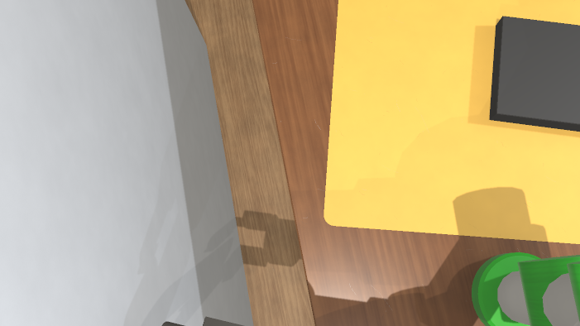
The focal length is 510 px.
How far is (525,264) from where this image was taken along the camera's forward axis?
1.642 ft

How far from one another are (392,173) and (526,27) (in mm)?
272

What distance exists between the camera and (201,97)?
47.33 inches

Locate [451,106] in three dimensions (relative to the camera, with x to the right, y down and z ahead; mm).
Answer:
(223, -78, 703)

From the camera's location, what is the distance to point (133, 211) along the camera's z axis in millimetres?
568

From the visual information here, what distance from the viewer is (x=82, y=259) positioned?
421mm

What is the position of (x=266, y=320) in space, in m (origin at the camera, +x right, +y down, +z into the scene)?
(-0.061, 0.401, 1.319)

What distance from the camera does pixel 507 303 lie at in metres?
0.58

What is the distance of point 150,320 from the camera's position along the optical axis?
1.822 feet

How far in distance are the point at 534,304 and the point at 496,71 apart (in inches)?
13.16

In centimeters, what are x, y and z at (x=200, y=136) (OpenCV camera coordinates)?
(-18.7, -5.7, 108.7)

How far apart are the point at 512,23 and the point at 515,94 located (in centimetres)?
10.3

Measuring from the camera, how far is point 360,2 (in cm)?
74.1

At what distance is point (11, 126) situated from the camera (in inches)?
13.91

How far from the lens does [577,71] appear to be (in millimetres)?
673
